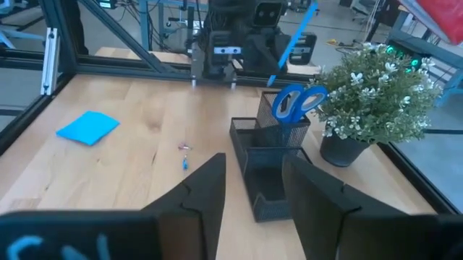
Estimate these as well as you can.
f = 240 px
Quick one: lateral offset from the jaws to the blue-handled scissors? Give it in centimeters. No need to be exact. Say it as you would aloud.
right by nine centimetres
Along the tool's pointing axis, how far past the tip is the blue-handled scissors? Give it in centimeters. No need to be exact. Say it as you would aloud.
twenty-four centimetres
